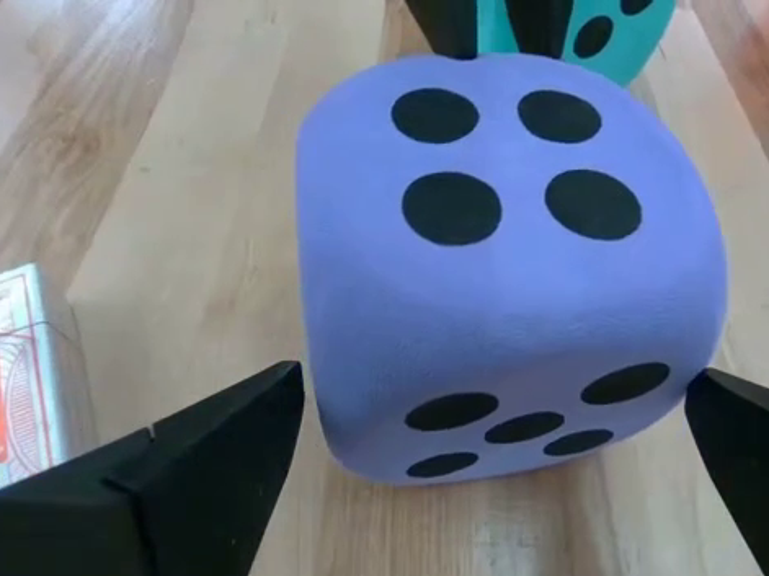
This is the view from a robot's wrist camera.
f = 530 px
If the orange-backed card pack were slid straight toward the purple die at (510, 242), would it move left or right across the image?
right
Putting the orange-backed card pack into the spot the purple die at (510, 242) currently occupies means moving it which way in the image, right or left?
right
